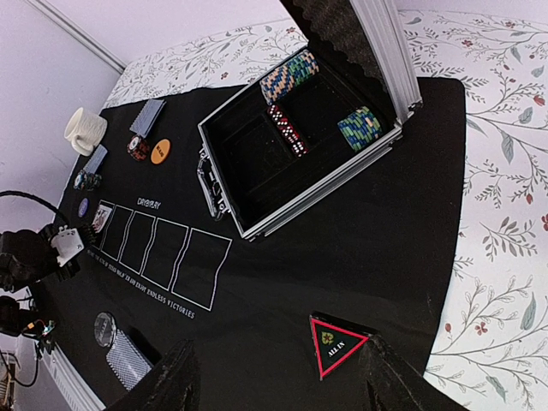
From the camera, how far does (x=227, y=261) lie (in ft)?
1.136

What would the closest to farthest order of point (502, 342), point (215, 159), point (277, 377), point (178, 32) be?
point (502, 342)
point (277, 377)
point (215, 159)
point (178, 32)

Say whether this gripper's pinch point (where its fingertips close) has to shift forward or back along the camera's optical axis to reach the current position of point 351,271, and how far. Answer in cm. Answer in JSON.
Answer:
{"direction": "forward", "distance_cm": 18.3}

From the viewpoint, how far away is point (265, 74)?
0.386 metres

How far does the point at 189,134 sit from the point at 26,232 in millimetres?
308

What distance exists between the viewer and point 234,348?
11.91 inches

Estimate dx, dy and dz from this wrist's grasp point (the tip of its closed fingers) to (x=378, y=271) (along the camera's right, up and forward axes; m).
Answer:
(0.098, -0.013, 0.170)

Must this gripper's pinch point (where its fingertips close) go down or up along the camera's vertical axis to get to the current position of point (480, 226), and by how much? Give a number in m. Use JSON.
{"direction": "up", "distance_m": 0.031}

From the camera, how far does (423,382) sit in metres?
0.060

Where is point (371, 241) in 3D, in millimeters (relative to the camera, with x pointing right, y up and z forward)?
(94, -37, 278)

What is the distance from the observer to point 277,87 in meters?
0.365

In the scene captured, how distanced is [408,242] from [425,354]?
108mm

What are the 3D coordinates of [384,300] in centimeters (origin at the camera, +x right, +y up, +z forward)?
(10.2, -9.1, 25.2)

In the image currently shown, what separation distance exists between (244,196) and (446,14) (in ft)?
1.329

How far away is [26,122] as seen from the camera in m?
0.593

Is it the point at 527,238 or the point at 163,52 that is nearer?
the point at 527,238

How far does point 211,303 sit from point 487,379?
31.2 cm

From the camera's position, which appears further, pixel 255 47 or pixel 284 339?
pixel 255 47

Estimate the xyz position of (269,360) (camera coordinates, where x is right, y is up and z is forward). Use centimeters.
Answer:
(-0.7, -16.7, 28.0)

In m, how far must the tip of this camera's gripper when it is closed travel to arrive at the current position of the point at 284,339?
0.209

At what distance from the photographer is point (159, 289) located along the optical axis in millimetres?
381

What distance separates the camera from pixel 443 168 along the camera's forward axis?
266mm

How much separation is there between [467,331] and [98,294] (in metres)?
0.557

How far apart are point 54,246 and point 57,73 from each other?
1.923ft

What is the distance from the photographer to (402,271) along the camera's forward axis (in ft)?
0.832

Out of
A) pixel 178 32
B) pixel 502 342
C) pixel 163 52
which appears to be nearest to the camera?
pixel 502 342

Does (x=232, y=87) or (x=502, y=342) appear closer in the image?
(x=502, y=342)
